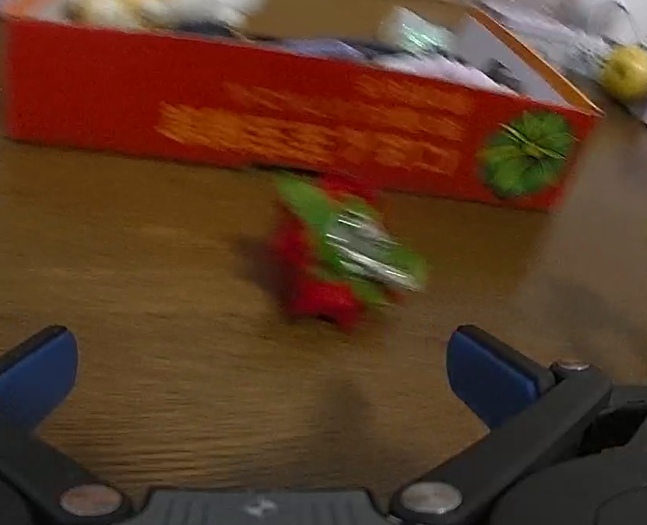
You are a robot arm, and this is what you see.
Input: Is pixel (212, 210) less than 13 cm away from where the picture was taken? Return a boolean.
Output: false
Input: Figure out whether pixel (571, 486) or the red-and-green foil ornament at (339, 250) is nearer the camera.
Output: Pixel (571, 486) is closer to the camera.
Input: I want to know how far pixel (605, 356) is from the camera. Use centimeters.
Output: Maybe 24.9 cm.
